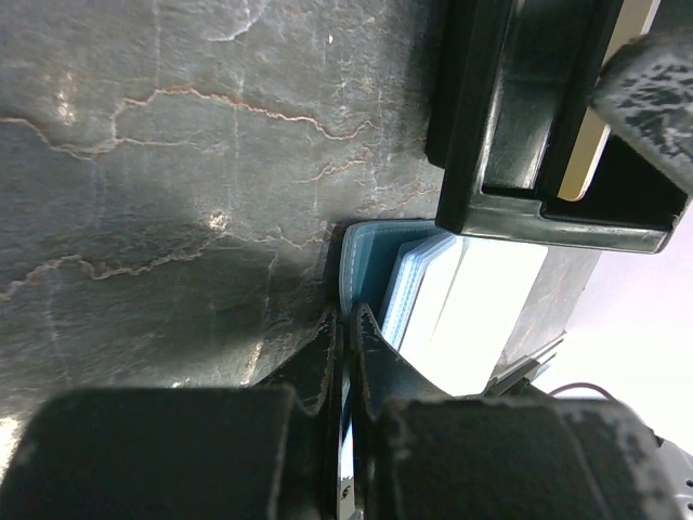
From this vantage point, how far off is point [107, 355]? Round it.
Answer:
~0.09 metres
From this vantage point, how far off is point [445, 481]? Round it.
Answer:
~0.03 metres
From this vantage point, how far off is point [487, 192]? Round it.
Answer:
~0.12 metres
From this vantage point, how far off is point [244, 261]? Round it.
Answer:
~0.11 metres
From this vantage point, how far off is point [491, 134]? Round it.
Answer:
~0.11 metres
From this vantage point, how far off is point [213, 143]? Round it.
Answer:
~0.09 metres
